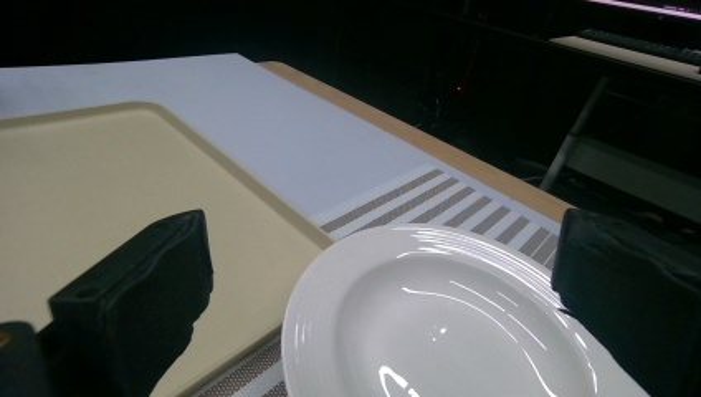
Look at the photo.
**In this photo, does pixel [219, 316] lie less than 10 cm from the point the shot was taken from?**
nope

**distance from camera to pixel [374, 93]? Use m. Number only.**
1.866

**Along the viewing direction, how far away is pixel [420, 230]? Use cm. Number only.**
28.9

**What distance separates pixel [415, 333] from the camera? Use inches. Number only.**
9.3

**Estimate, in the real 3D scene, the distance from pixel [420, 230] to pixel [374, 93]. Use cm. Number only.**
167.8

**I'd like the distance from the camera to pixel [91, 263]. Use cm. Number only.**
25.2

